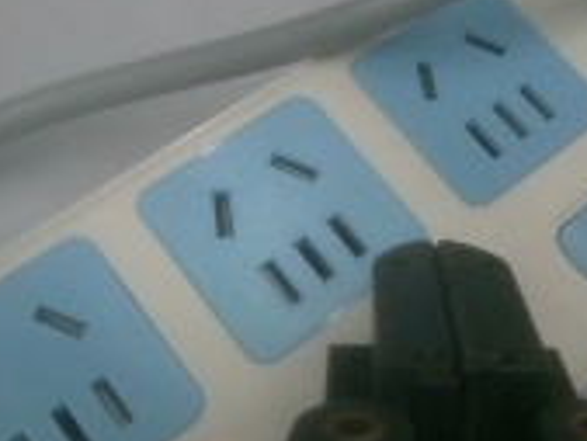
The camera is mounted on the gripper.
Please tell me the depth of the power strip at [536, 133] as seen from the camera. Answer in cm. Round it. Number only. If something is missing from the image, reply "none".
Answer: 13
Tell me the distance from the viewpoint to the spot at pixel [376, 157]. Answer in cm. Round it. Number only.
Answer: 12
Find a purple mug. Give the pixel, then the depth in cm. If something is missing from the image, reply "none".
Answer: none
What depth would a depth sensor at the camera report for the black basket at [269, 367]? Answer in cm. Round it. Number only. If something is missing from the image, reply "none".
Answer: none
